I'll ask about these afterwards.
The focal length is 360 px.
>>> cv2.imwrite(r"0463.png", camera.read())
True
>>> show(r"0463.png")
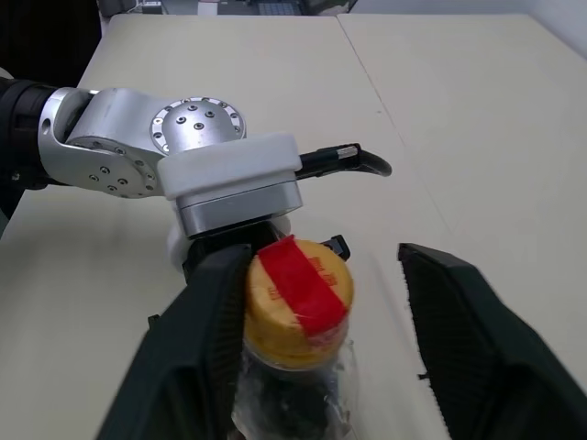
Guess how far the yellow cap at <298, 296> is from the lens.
Roughly 9.0 cm.
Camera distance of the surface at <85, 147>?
20.7 cm, roughly.
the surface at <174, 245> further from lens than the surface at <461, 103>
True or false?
false
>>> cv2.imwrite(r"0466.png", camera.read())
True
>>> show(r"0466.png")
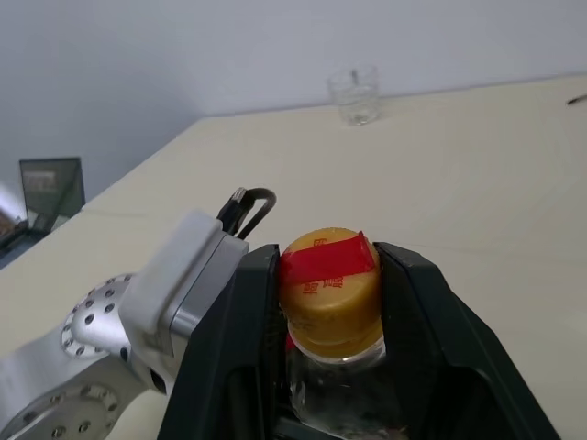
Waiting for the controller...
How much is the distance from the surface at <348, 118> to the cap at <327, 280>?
Around 54.4 cm.
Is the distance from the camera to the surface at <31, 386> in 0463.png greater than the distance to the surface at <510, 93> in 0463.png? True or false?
false
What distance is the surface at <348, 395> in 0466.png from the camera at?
Roughly 10.5 cm from the viewpoint.
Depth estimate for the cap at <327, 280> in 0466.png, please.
Estimated at 8.9 cm.
